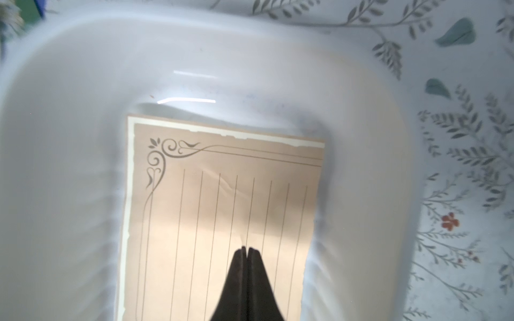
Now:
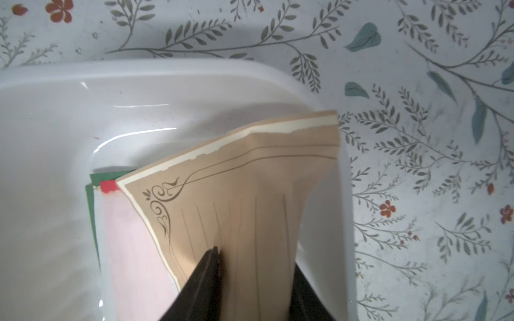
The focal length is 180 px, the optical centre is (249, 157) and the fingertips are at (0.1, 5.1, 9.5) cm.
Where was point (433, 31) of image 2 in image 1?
out of view
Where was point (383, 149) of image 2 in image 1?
[456, 156]
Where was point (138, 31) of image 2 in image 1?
out of view
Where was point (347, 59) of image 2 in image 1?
[435, 54]
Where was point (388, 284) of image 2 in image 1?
[437, 302]
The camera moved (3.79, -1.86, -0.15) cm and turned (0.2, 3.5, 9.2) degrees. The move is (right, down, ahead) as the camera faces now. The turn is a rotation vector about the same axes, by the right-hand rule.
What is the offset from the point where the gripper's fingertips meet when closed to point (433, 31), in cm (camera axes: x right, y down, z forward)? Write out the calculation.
Same point in image 1: out of view, so can't triangulate
Depth by eye ~ 15.2 cm
Right of the camera ~ 15.6 cm
Down from the camera ~ -10.0 cm
Offset = (right, down, depth) - fingertips = (15.6, -10.0, 15.2) - (0.1, 5.1, 9.5) = (15.5, -15.1, 5.7) cm
Would closing now pinch that exact spot? no
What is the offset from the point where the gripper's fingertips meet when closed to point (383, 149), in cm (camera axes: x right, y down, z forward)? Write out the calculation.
Same point in image 1: (456, 156)
Lens distortion: small
With the camera's turn undone = (456, 156) rotated by (-0.2, -3.5, -9.2) degrees = (430, 127)
Parallax in x = 430 - 383 = 47 px
Pixels from centre = 430 - 249 = 181 px
Depth = (focal length * move right - pixels from centre * move ahead) / parallax = (180 * 3.79 - 181 * (-0.15)) / 47 = (682.2 - (-27.15)) / 47 = 709.35 / 47 = 15.1 cm
Right of the camera = (x - centre x) * depth / focal length = (383 - 249) * 15.1 / 180 = 11.2 cm
Down from the camera = (y - centre y) * depth / focal length = (149 - 157) * 15.1 / 180 = -0.7 cm
Offset = (right, down, depth) - fingertips = (11.2, -0.7, 15.1) - (0.1, 5.1, 9.5) = (11.1, -5.8, 5.6) cm
Would closing now pinch that exact spot? no
